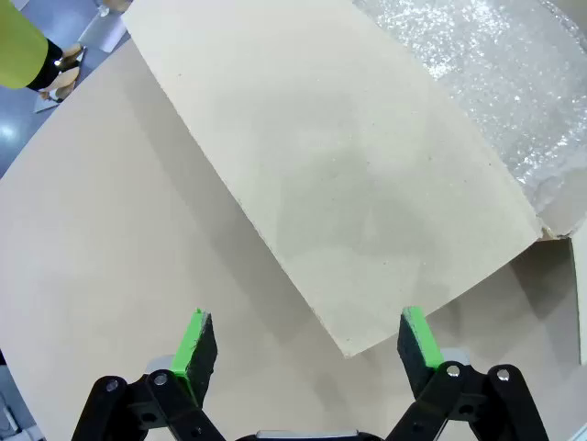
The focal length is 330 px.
Report the depth difference of the spot at pixel column 148, row 356 with respect to the spot at pixel column 522, row 179.
4.1 cm
Report the depth difference of the spot at pixel column 504, row 266 with respect to the spot at pixel column 411, row 58.
7.7 cm
Report the depth difference of the spot at pixel column 530, row 265 with respect to the spot at pixel column 382, row 222.
5.8 cm
From the camera, how far is the spot at pixel column 526, row 175?
21.5 cm
